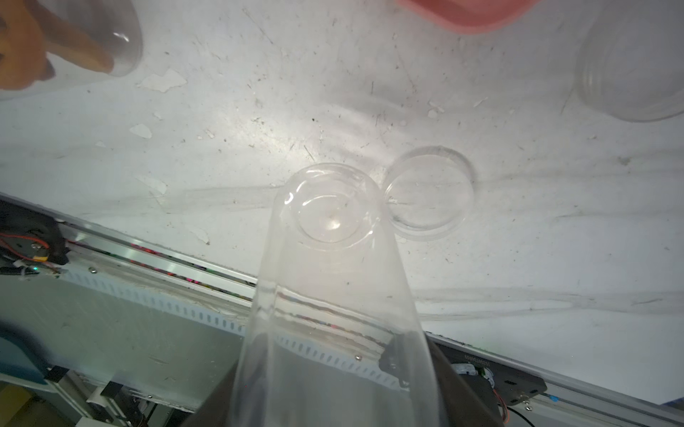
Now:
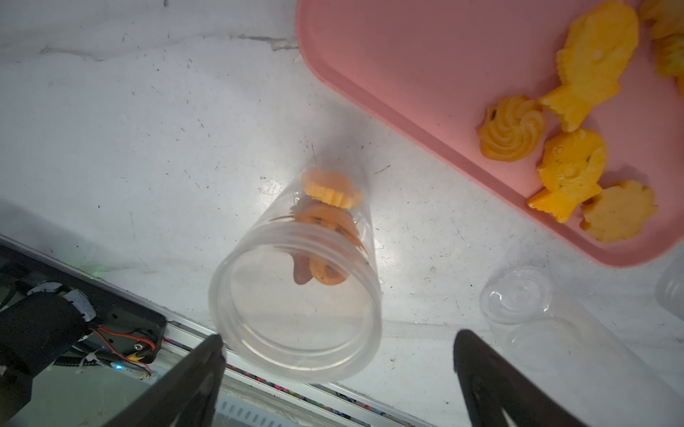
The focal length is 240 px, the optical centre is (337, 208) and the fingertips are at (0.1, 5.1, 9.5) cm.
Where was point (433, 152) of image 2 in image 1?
out of view
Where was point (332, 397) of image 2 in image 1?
[243, 286]
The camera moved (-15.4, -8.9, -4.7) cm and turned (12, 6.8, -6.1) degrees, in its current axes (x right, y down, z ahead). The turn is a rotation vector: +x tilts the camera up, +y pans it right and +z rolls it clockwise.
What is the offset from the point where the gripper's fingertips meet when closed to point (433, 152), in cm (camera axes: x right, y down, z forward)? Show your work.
Same point in image 1: out of view, so can't triangulate
Depth ≈ 16.6 cm
Right of the camera ≈ 6.6 cm
Down from the camera ≈ -3.6 cm
From the fingertips = (right, down, depth) - fingertips = (6.6, -3.6, 16.6) - (0.1, 5.1, 9.5) = (6.5, -8.7, 7.1) cm
If I closed now, would that point be between the fingertips? no
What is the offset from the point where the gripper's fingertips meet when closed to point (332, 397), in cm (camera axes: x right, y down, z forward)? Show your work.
Same point in image 1: (243, 286)
Lens distortion: small
With the camera's turn undone = (243, 286) rotated by (-12, -6.8, 6.1) degrees = (185, 339)
Disparity in x = 185 - 332 = -147 px
Pixels from centre = 185 - 337 = -152 px
Depth = (focal length · move right - pixels from centre · move ahead) / disparity = (240 · (-15.4) - (-152) · (-4.7)) / (-147) = (-3696 - 714.4) / (-147) = -4410.4 / (-147) = 30.0 cm
Right of the camera ≈ -0.6 cm
Down from the camera ≈ 22.0 cm
From the fingertips = (right, down, depth) - fingertips = (-0.6, 22.0, 30.0) - (0.1, 5.1, 9.5) = (-0.7, 16.9, 20.5) cm
If I closed now, would that point be between the fingertips? no
